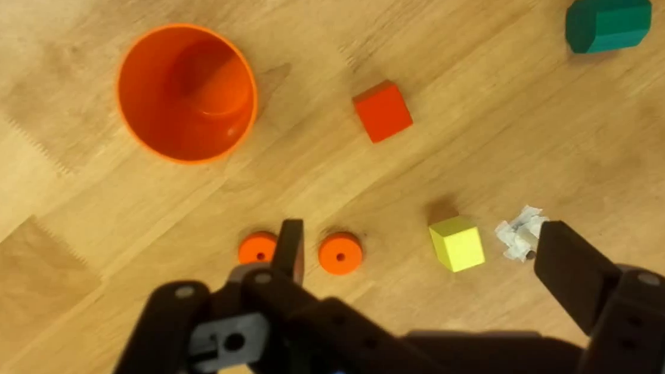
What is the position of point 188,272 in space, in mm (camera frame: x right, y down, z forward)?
(-121, 73, 371)

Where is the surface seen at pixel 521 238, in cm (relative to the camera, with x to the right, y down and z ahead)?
(16.3, 4.4, 37.6)

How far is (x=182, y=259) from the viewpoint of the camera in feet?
1.20

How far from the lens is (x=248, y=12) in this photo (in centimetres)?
30.7

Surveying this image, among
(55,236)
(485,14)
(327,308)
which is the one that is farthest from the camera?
(55,236)

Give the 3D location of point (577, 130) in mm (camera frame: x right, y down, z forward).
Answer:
(197, -46, 350)

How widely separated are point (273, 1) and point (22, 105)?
0.641ft

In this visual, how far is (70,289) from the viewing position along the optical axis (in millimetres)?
370

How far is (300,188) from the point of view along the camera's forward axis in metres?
0.35

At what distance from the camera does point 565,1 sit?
31.7 centimetres

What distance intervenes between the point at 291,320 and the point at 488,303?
1.153ft

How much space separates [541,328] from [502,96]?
228 mm

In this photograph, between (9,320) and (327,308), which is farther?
(9,320)

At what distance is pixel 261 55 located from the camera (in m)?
0.32

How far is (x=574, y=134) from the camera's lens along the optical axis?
1.151ft

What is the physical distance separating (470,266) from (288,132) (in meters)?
0.18

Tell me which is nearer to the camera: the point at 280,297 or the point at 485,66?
the point at 280,297

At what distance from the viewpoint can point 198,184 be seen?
0.35 metres

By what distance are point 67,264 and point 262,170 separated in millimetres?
180

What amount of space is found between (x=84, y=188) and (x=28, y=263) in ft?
0.28

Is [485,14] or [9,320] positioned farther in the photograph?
[9,320]

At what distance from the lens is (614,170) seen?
36.3 centimetres

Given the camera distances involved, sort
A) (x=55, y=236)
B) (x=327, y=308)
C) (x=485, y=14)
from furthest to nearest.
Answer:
(x=55, y=236) > (x=485, y=14) > (x=327, y=308)
